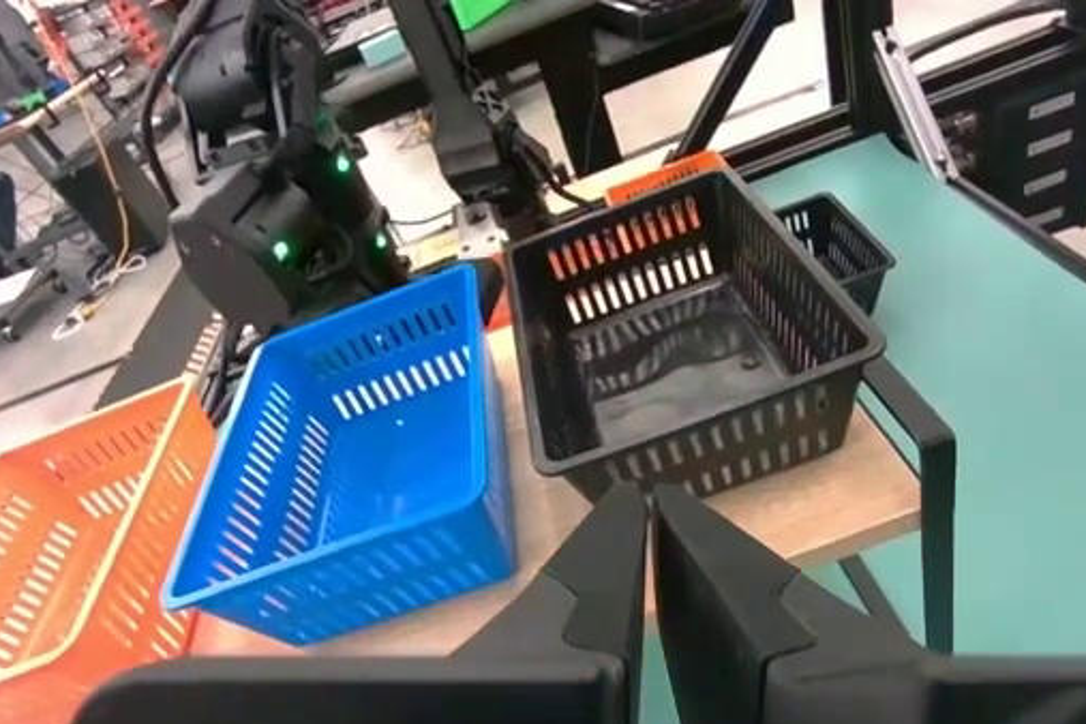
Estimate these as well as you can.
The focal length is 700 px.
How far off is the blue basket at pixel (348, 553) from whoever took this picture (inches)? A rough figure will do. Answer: 9 in.
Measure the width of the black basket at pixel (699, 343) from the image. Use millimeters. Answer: 113 mm.
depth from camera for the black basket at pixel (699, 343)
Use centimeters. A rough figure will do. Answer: 32 cm.
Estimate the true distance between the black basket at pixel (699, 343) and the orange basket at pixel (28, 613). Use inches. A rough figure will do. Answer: 13 in.
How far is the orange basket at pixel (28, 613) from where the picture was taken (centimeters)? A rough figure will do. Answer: 32 cm.
